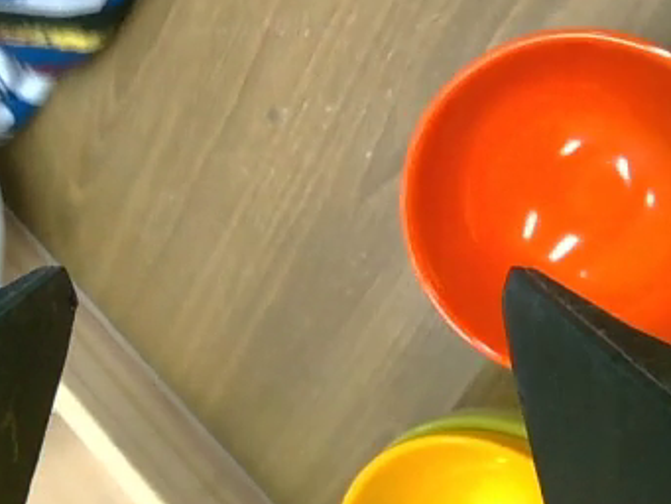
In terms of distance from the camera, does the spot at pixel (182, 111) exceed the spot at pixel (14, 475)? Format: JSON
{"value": true}
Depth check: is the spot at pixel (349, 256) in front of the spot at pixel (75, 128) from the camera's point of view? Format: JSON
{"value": true}
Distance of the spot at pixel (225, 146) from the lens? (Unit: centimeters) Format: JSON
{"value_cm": 36.7}
